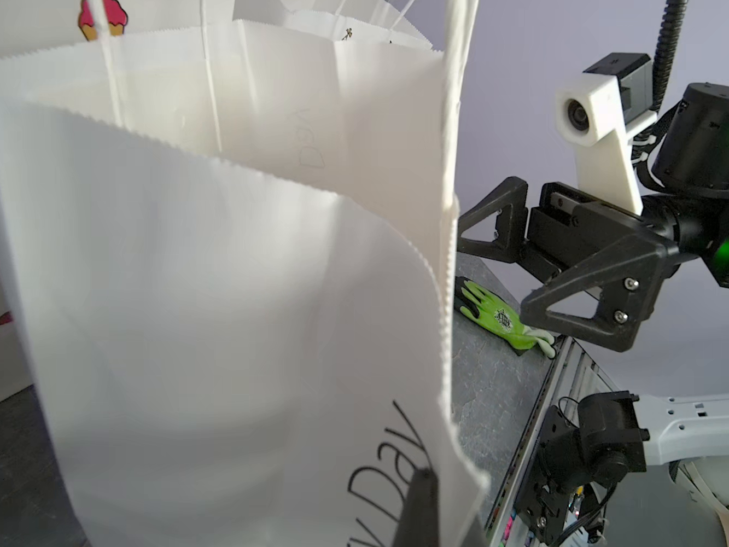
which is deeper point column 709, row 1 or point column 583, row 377 point column 583, row 377
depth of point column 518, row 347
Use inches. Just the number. 23.3
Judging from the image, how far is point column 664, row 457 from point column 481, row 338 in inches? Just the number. 10.9
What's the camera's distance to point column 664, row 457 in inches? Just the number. 13.8
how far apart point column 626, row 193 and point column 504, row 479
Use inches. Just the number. 14.9
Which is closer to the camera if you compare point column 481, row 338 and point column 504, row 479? point column 504, row 479
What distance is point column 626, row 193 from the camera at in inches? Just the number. 7.8
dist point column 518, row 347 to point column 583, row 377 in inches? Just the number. 7.1
